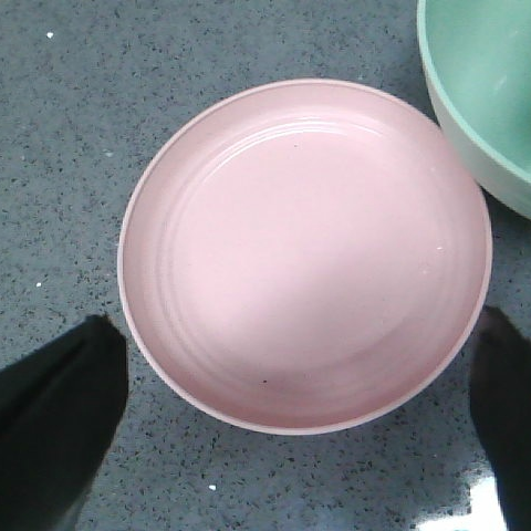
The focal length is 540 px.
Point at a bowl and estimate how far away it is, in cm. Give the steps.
Position in the image: (305, 246)
Edge pixels: (202, 113), (402, 403)
Apparent span = sqrt((402 - 202)**2 + (403 - 113)**2) = 352 px
Actual span ~ 19.7 cm
Depth = focal length * actual span / apparent span = 540 * 19.7 / 352 = 30.2 cm
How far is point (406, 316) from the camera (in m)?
0.286
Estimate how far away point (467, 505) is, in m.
0.257
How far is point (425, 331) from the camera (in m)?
0.277
